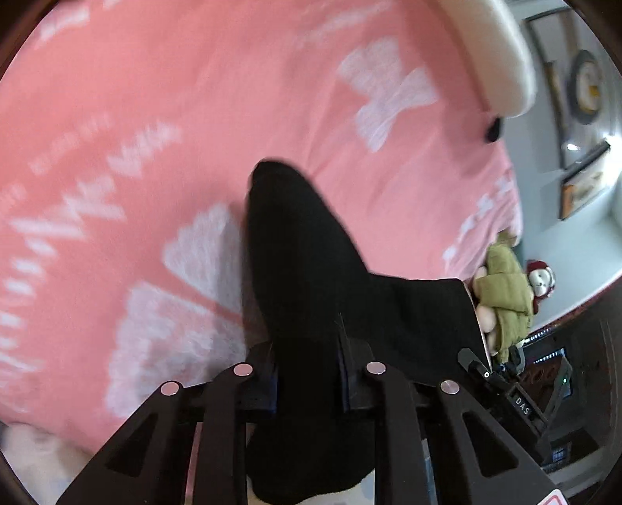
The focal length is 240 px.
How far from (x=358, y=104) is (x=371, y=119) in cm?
4.8

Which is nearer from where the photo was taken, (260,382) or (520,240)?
(260,382)

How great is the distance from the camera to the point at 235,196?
0.777 ft

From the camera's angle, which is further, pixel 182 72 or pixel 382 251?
pixel 382 251

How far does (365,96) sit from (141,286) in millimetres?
516

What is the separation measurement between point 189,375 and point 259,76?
40.0 centimetres

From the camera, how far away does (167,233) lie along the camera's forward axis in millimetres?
160

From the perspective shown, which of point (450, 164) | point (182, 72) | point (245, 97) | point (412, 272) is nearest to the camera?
point (182, 72)

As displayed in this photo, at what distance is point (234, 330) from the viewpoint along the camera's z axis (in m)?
0.168

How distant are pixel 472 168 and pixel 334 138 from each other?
559mm

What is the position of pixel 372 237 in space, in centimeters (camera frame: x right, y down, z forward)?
(11.1, -2.8, 43.0)

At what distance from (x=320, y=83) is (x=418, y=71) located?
29.2cm

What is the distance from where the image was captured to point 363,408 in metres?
0.065

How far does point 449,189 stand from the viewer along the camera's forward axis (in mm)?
654

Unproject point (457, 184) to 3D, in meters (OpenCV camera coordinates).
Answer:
(0.475, -0.226, 0.665)

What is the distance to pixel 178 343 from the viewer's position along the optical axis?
13.2 cm

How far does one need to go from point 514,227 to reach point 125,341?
1424 millimetres

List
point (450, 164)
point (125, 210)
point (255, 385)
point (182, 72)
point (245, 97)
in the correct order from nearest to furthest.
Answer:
point (255, 385) < point (125, 210) < point (182, 72) < point (245, 97) < point (450, 164)

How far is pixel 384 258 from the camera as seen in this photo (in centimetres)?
42.3

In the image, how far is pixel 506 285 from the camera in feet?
2.756

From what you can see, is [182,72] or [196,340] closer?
[196,340]

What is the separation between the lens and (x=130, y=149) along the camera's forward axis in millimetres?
153

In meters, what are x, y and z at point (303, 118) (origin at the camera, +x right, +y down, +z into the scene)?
(-0.014, -0.231, 0.374)
